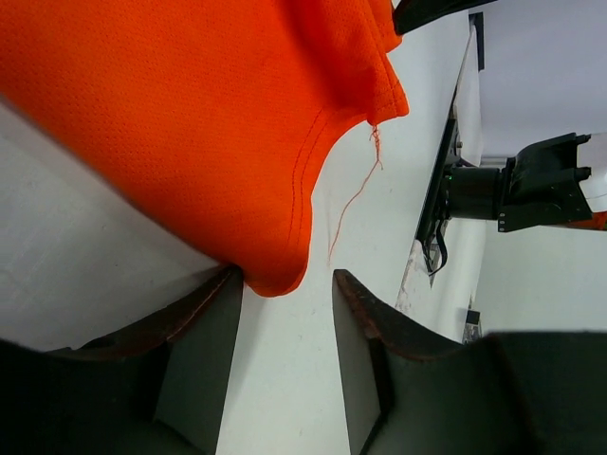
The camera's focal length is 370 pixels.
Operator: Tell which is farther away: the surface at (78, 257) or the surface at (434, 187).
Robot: the surface at (434, 187)
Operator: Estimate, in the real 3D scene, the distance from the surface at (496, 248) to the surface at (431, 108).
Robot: 2310 mm
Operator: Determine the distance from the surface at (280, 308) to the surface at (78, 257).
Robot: 103 mm
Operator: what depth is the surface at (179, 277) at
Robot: 126 mm
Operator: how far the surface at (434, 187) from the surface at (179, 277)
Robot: 353 mm
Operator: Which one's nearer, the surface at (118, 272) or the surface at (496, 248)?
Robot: the surface at (118, 272)
